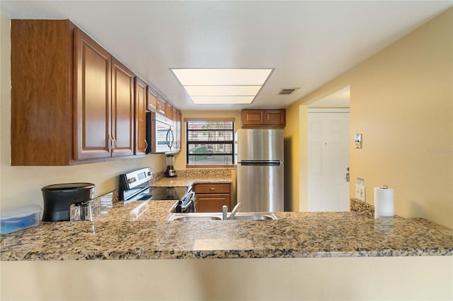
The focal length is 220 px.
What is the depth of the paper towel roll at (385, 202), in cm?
127.5
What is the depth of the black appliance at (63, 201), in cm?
129.1
